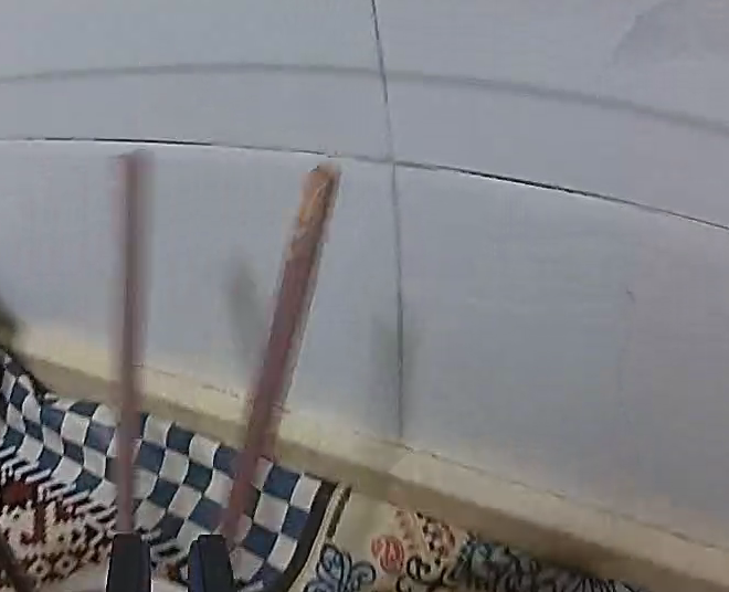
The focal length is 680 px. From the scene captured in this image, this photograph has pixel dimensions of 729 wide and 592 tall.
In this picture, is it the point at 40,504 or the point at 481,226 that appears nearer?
the point at 481,226

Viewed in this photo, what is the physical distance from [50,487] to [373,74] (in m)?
0.269

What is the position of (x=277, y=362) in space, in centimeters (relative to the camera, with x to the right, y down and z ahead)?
(-3.5, 2.7, 27.3)

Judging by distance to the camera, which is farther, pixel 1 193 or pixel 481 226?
pixel 1 193

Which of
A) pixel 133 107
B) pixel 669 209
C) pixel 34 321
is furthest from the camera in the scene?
pixel 34 321

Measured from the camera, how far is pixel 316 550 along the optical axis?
28.5cm

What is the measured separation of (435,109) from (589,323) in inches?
3.27

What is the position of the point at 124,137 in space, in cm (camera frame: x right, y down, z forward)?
(-9.1, -6.4, 25.0)

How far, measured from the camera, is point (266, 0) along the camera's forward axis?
0.641 ft

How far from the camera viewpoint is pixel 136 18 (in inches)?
8.46

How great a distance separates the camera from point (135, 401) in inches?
12.98

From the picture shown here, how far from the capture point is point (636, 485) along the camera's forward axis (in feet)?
0.796

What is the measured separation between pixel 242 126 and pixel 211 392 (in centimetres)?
14.4

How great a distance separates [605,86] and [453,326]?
0.339ft

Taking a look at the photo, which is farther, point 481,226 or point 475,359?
point 475,359

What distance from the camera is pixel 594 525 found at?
254 mm

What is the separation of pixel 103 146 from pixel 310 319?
11.0cm

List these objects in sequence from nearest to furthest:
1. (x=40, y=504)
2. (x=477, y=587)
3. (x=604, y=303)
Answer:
(x=604, y=303) → (x=477, y=587) → (x=40, y=504)

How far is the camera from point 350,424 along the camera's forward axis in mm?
294

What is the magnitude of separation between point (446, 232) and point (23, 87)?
183 millimetres

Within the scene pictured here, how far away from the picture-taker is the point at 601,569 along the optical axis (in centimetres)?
25.2

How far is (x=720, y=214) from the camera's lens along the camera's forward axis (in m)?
0.177

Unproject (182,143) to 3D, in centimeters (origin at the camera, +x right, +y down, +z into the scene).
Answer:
(-6.5, -5.8, 24.2)
